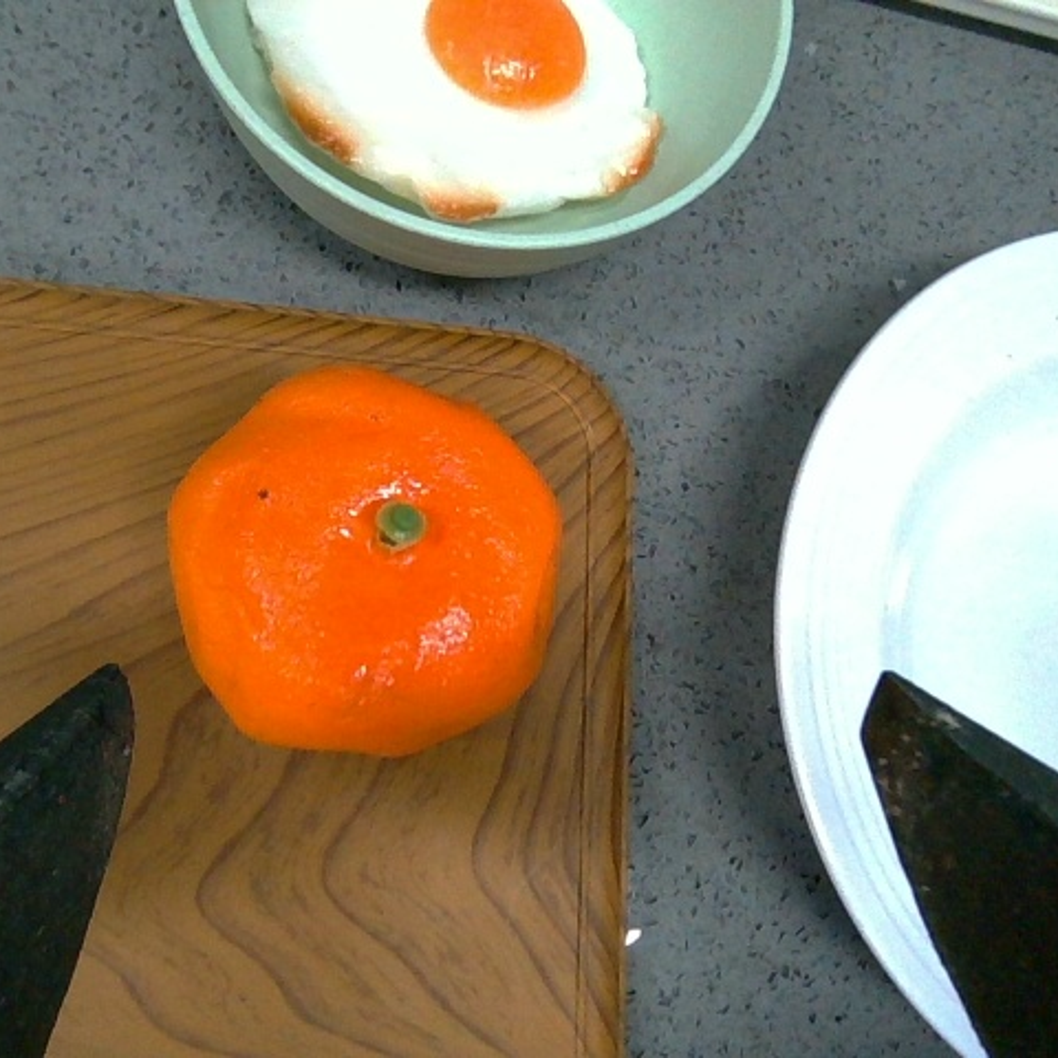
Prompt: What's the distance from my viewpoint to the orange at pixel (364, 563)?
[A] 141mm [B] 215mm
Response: A

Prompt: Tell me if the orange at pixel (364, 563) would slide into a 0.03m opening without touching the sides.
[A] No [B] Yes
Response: A

